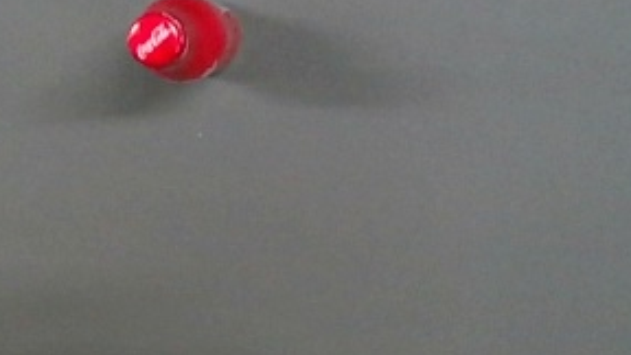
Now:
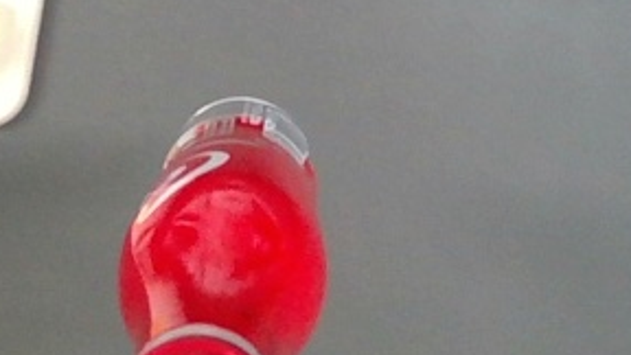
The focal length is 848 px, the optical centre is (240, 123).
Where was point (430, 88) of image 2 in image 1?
[351, 7]
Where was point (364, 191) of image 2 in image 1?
[305, 123]
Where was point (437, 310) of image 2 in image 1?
[403, 234]
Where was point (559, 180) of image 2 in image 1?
[504, 78]
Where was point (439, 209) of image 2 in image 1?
[385, 129]
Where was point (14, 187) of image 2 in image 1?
out of view
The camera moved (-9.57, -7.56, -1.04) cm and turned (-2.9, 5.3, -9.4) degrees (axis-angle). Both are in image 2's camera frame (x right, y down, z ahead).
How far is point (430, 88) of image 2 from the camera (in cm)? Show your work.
Match in image 1: (351, 7)
Lens distortion: small
Corrected for the turn = (351, 7) rotated by (2.9, -5.3, 9.4) degrees = (294, -22)
Parallax in x = 294 - 430 = -136 px
Pixels from centre = 294 - 240 = 54 px
Depth = (focal length * move right - pixels from centre * move ahead) / parallax = (848 * (-9.57) - 54 * (-1.04)) / (-136) = (-8115.36 - (-56.16)) / (-136) = -8059.2 / (-136) = 59.3 cm
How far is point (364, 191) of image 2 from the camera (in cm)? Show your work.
Match in image 1: (305, 123)
Lens distortion: small
Corrected for the turn = (305, 123) rotated by (2.9, -5.3, 9.4) degrees = (229, 84)
Parallax in x = 229 - 364 = -135 px
Pixels from centre = 229 - 240 = -11 px
Depth = (focal length * move right - pixels from centre * move ahead) / parallax = (848 * (-9.57) - (-11) * (-1.04)) / (-135) = (-8115.36 - 11.44) / (-135) = -8126.8 / (-135) = 60.2 cm
